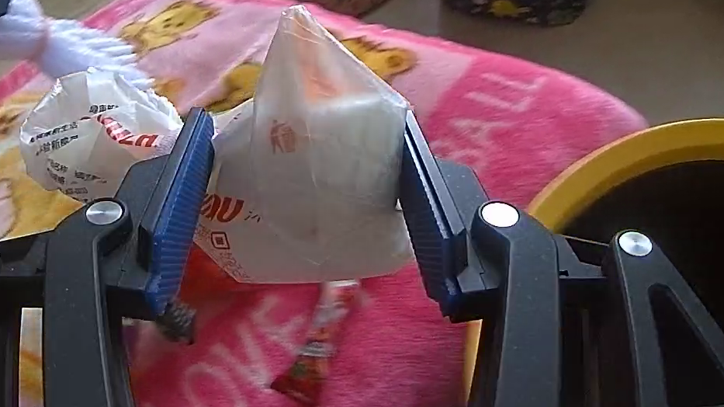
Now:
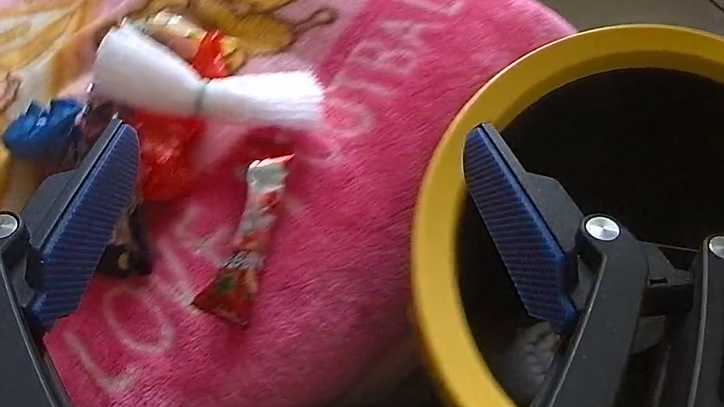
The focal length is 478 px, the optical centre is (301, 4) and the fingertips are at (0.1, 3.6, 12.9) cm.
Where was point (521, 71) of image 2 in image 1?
[585, 171]
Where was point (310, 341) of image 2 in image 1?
out of view
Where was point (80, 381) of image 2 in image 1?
out of view
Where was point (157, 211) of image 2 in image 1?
[238, 300]
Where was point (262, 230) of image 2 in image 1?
[335, 321]
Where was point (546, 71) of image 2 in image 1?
[609, 169]
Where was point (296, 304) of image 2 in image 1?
[360, 386]
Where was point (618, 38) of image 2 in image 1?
[675, 135]
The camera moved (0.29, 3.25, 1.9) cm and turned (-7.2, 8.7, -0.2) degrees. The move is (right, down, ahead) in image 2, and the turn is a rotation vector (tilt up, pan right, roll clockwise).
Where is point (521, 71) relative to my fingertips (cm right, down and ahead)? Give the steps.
Match in image 1: (585, 171)
Lens distortion: too large to triangulate
Depth by eye ≈ 25.4 cm
Right of the camera ≈ 12.8 cm
Down from the camera ≈ 3.9 cm
From the fingertips = (right, down, depth) - fingertips = (12.8, 3.9, 25.4) - (0.1, 3.6, 12.9) = (12.7, 0.3, 12.5) cm
Would the fingertips close on that exact spot? no
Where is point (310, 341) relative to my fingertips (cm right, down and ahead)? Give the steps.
Match in image 1: out of view, so can't triangulate
Depth by eye ≈ 19.7 cm
Right of the camera ≈ 0.4 cm
Down from the camera ≈ 17.0 cm
From the fingertips = (right, down, depth) - fingertips = (0.4, 17.0, 19.7) - (0.1, 3.6, 12.9) = (0.3, 13.4, 6.8) cm
Would the fingertips close on that exact spot? no
